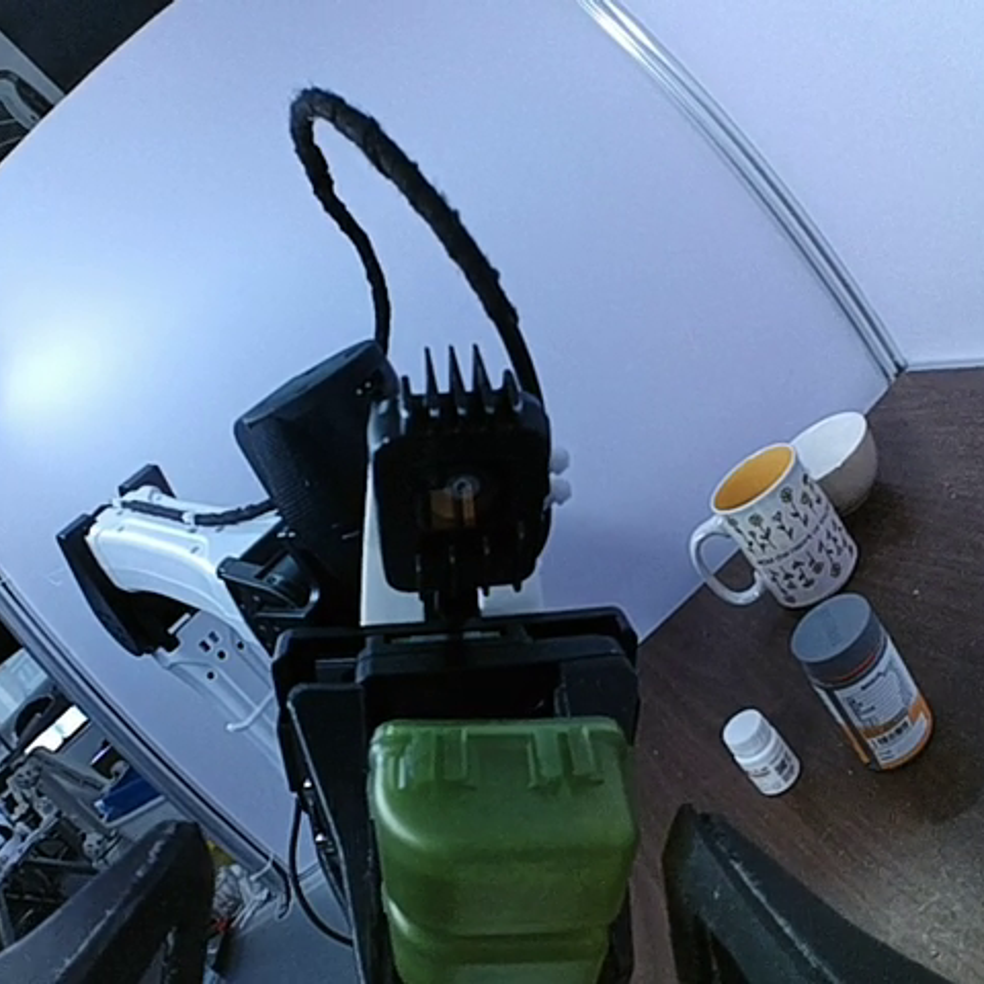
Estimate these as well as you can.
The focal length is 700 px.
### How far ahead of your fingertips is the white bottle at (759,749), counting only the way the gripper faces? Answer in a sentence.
The remaining forward travel before the fingers are even with the white bottle at (759,749) is 22.7 centimeters.

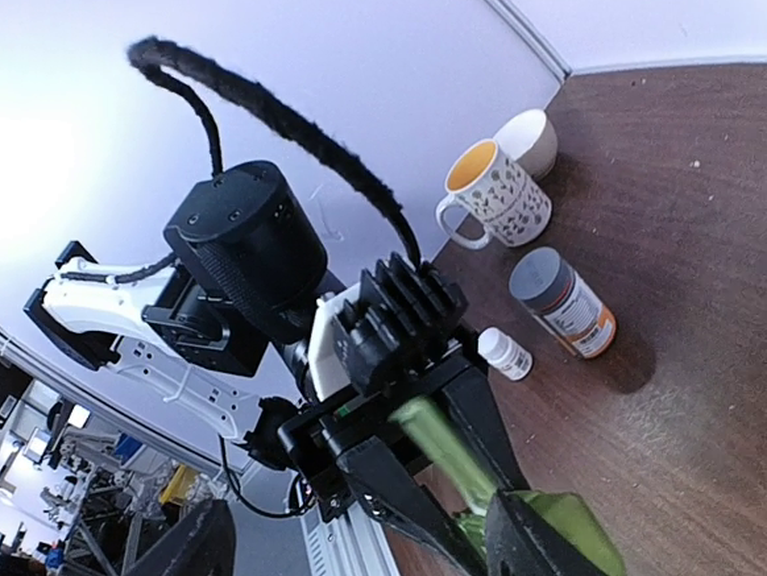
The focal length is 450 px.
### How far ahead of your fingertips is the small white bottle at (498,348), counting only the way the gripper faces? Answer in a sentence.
The remaining forward travel before the fingers are even with the small white bottle at (498,348) is 28.9 centimeters.

